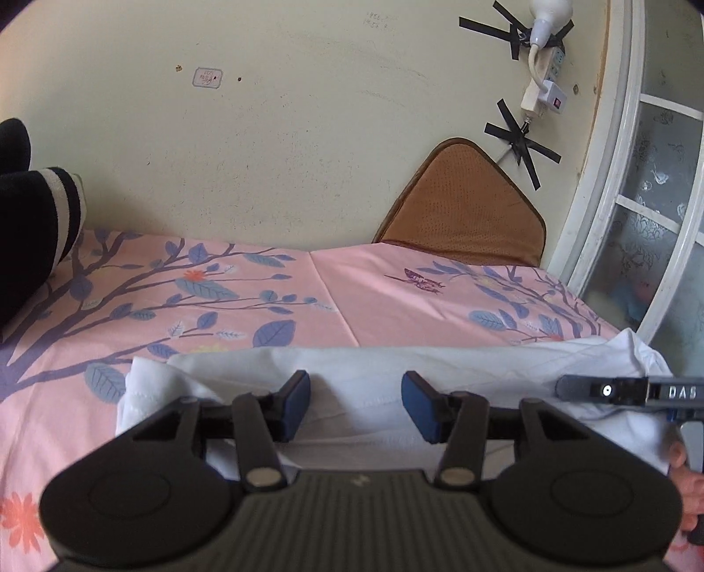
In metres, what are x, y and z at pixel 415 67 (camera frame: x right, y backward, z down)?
(0.078, -0.368, -0.328)

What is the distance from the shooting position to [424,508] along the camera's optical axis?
4.8 cm

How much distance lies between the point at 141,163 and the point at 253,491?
0.406 meters

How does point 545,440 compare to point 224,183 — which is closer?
point 545,440

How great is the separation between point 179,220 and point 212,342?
8.98 inches

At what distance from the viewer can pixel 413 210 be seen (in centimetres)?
47.4

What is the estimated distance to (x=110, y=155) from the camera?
11.12 inches

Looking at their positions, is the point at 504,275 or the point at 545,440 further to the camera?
the point at 504,275

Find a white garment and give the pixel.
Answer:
[361, 374]

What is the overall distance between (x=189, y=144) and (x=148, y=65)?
0.405ft

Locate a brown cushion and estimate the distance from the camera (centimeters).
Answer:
(467,211), 50.7 centimeters

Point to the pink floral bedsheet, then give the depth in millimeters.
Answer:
(247, 291), 307 millimeters

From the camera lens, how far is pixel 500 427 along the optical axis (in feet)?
0.297

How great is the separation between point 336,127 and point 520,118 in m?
0.343

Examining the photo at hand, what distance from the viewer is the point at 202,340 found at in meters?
0.222

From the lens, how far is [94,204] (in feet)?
0.985

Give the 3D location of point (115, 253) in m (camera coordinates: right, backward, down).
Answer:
(-0.286, -0.304, -0.058)

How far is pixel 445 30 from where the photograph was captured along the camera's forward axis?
34.6cm

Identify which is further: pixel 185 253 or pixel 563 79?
pixel 563 79

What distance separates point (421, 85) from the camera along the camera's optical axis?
38.6 cm
